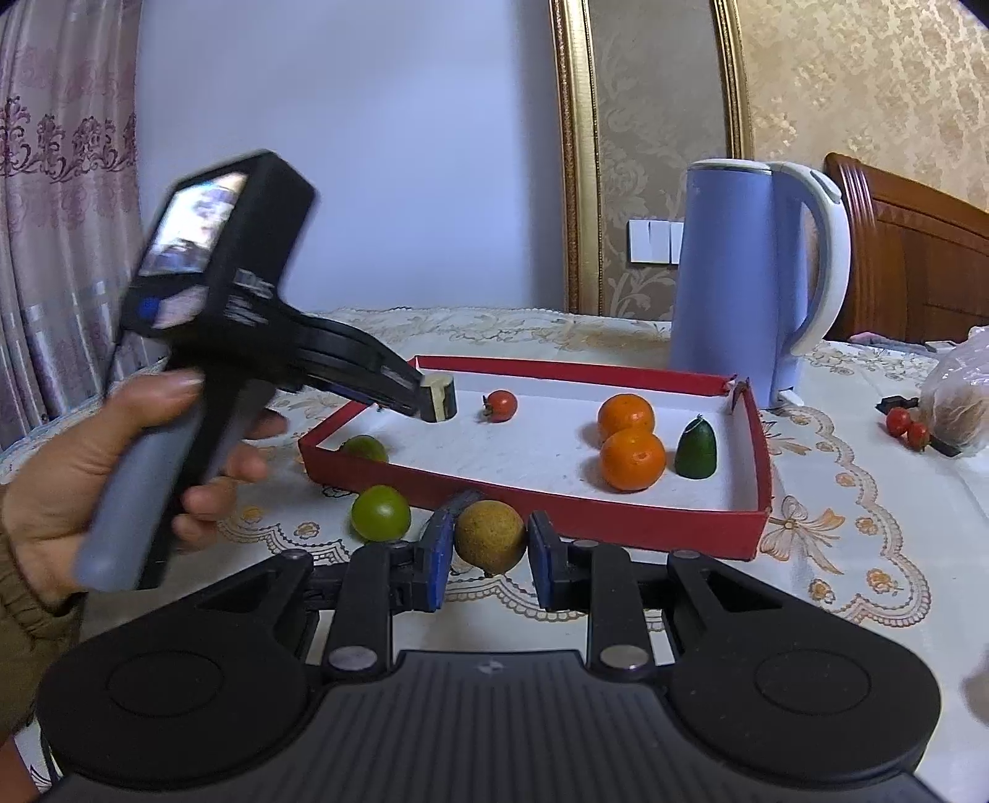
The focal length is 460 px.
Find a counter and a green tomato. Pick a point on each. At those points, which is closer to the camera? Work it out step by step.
Counter: pixel (866, 525), depth ≈ 23.0 cm
Green tomato: pixel (365, 448), depth ≈ 31.8 cm
Compare the depths: 23.0 < 31.8
Closer to the camera: counter
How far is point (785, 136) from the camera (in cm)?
75.0
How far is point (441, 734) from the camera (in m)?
0.043
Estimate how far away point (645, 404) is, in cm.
33.3
